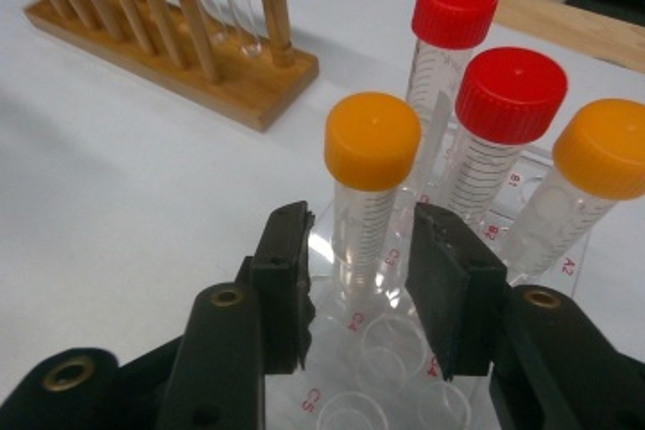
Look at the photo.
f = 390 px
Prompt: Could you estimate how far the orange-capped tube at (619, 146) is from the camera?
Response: The distance between the lens and the orange-capped tube at (619, 146) is 7.8cm.

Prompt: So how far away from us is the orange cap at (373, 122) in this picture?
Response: The z-distance from the camera to the orange cap at (373, 122) is 8.3cm.

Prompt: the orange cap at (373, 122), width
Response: To grasp the orange cap at (373, 122), the gripper must open about 2.0cm.

